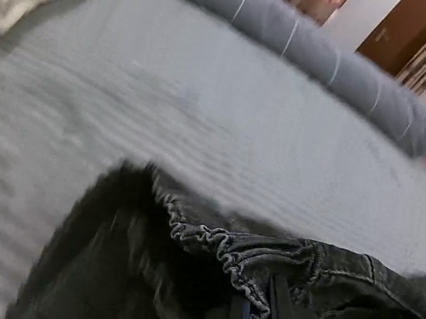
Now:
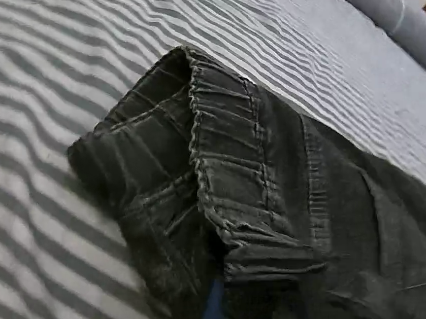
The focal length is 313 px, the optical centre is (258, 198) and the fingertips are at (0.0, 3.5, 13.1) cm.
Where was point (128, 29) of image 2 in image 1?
[40, 158]
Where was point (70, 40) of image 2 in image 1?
out of view
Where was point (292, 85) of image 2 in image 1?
[213, 191]
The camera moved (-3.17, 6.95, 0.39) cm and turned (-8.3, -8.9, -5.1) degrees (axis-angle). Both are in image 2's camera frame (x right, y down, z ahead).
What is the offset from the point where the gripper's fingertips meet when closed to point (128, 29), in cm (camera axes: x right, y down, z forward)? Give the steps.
In image 1: (40, 158)
Lens distortion: too large to triangulate
Depth: about 23.6 cm
Right of the camera: about -11.8 cm
Down from the camera: about -15.4 cm
From the fingertips = (right, down, depth) - fingertips = (-11.8, -15.4, 23.6) - (0.0, 3.5, 13.1) = (-11.8, -18.9, 10.5) cm
Is that point where the fingertips would close? no
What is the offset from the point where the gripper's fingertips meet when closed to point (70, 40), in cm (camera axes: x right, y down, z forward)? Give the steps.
In image 1: out of view, so can't triangulate
Depth: about 19.6 cm
Right of the camera: about -15.2 cm
Down from the camera: about -12.9 cm
From the fingertips = (right, down, depth) - fingertips = (-15.2, -12.9, 19.6) - (0.0, 3.5, 13.1) = (-15.2, -16.4, 6.5) cm
Is that point where the fingertips would close? no
